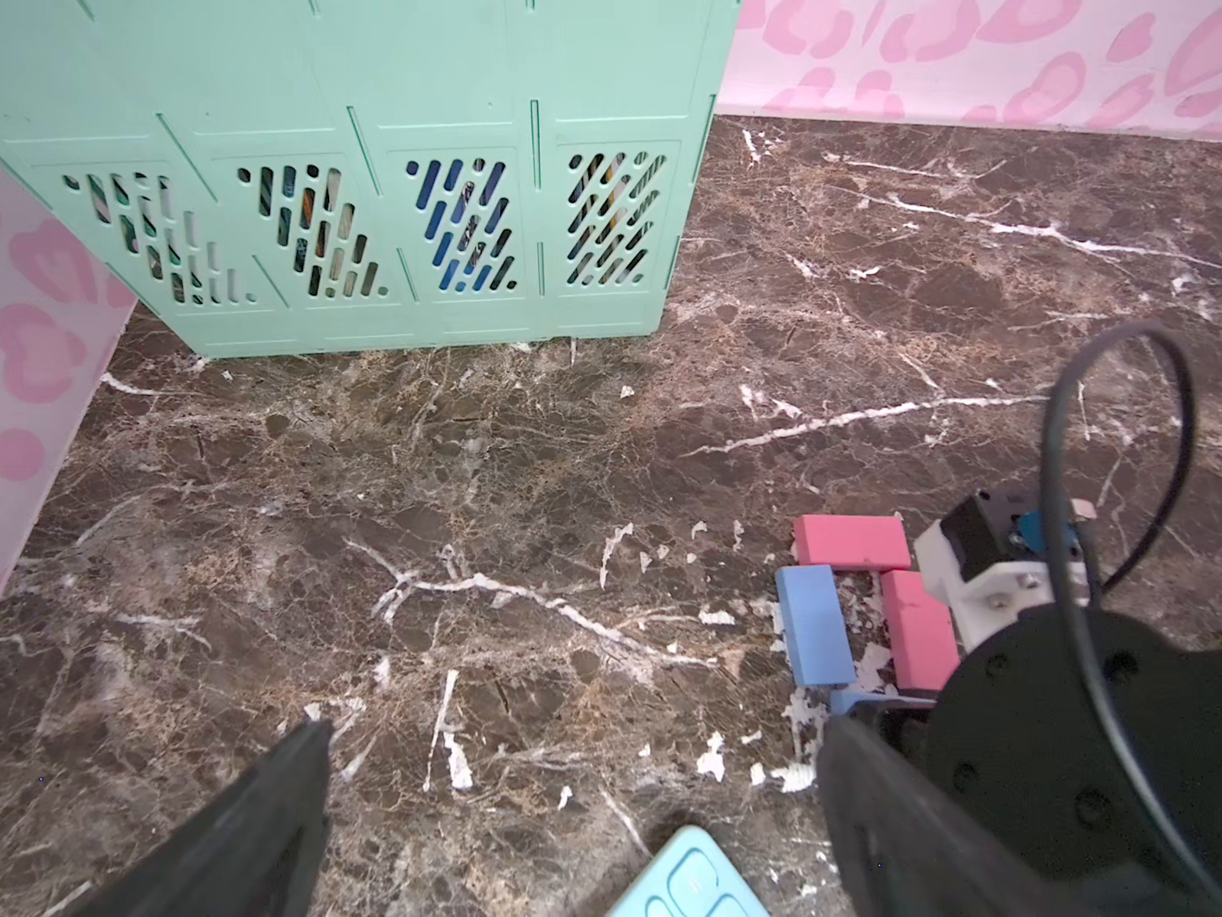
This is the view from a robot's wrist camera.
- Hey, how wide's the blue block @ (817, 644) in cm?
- roughly 3.4cm
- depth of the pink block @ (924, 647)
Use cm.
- roughly 28.2cm
